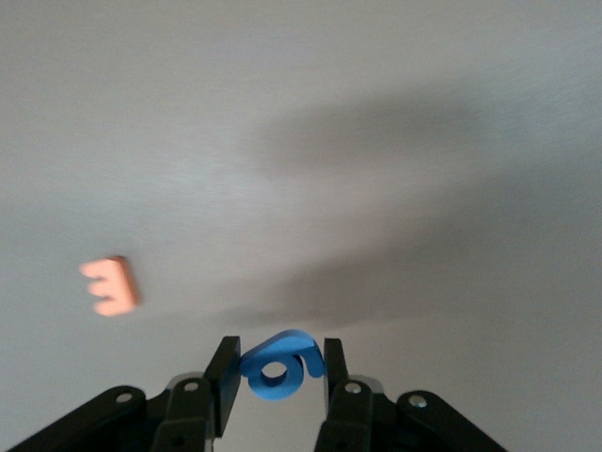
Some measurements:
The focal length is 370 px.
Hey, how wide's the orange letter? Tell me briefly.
About 2.7 cm.

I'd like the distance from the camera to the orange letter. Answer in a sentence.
The orange letter sits about 21.1 cm away.

